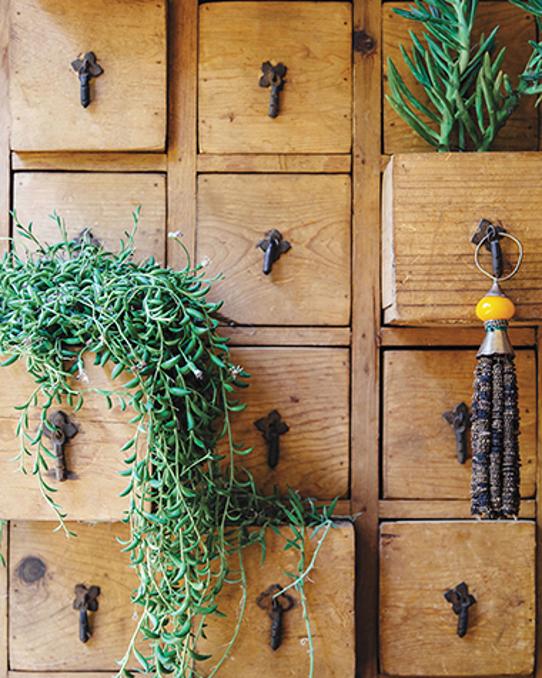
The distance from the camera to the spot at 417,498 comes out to 78.1 cm.
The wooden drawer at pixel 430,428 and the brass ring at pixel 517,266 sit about 18.5 cm from each other.
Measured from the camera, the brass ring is 69.5 cm away.
